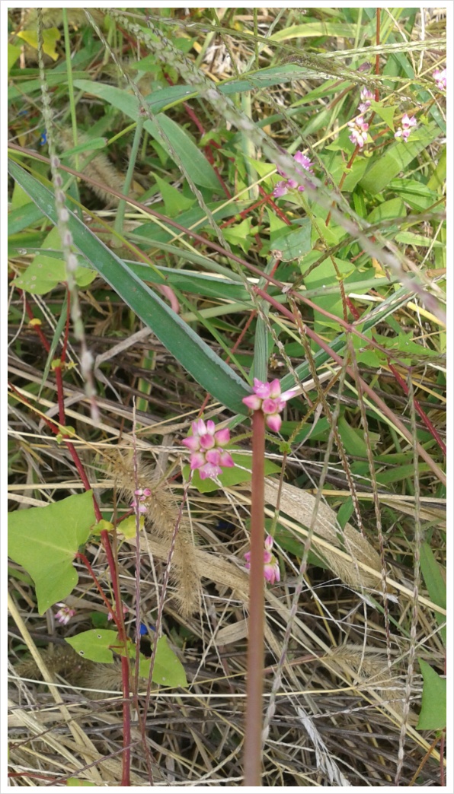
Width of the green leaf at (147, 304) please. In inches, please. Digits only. 0.4
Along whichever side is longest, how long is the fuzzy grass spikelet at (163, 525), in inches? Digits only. 3.2
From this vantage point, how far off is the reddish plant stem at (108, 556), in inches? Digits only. 12.9
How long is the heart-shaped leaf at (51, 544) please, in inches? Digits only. 2.0
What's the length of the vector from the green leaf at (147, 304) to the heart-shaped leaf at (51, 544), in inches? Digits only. 4.6
